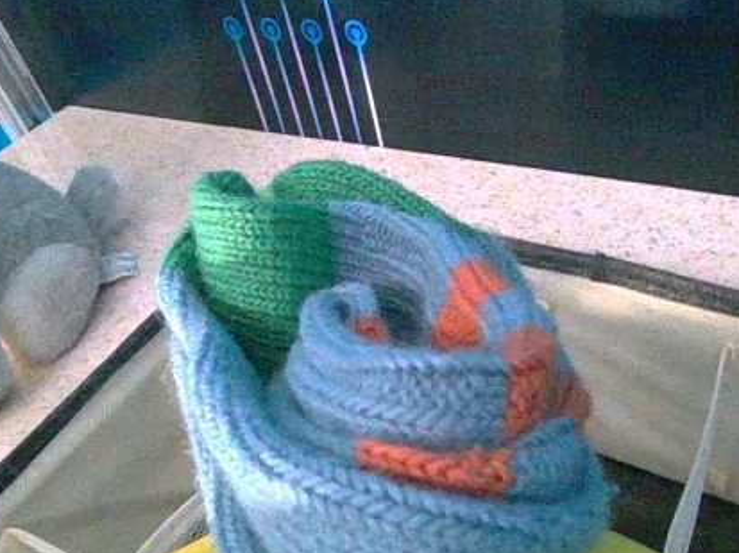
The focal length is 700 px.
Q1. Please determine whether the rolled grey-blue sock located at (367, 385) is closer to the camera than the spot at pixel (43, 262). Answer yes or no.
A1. yes

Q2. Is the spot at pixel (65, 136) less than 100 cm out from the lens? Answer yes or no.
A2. yes

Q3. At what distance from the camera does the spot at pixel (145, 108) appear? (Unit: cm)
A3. 64.6 cm

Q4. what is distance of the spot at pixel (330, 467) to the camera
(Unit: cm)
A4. 6.0 cm

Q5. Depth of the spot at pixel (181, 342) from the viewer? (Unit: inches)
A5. 3.2 in

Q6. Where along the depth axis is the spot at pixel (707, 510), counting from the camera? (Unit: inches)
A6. 10.2 in

